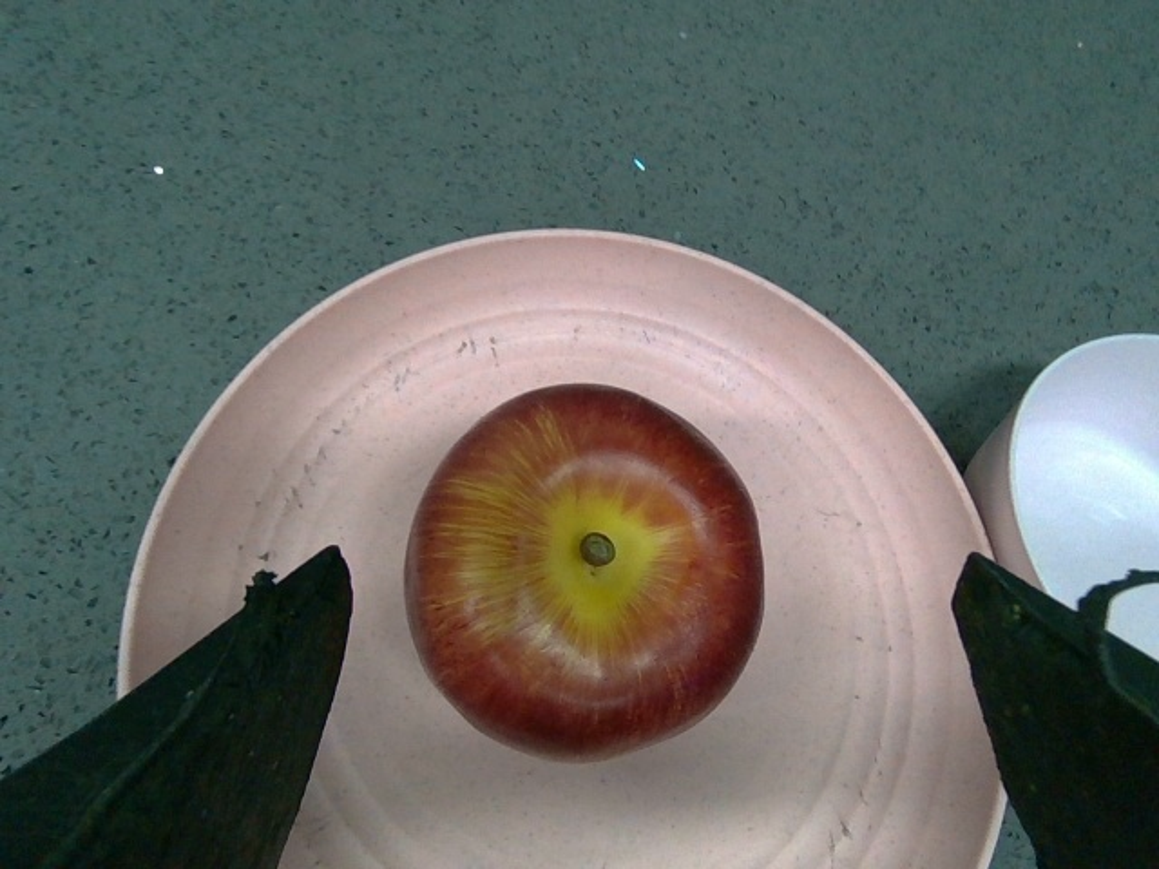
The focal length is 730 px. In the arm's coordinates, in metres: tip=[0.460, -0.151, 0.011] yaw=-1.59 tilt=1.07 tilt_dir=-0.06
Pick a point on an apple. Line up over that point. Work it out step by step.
Apple: at (585, 583)
Where the gripper would land: (611, 653)
Gap right in the picture ≈ -0.005 m
Gap up in the picture ≈ 0.012 m
Picture right, in the arm's axes = (cos(yaw), sin(yaw)) = (cos(-1.59), sin(-1.59)) = (-0.019, -1.000)
Picture up, in the arm's axes = (-sin(yaw), cos(yaw)) = (1.000, -0.019)
Move = gap right × picture right + gap up × picture up = -0.005 × (-0.019, -1.000) + 0.012 × (1.000, -0.019) = (0.012, 0.005) m
Goal = tip + move = (0.460, -0.151) + (0.012, 0.005) = (0.472, -0.146) m
Length of the move = √(0.012² + 0.005²) = 0.013 m
Lined up already (within 0.02 m)? 0.013 < 0.02, so yes
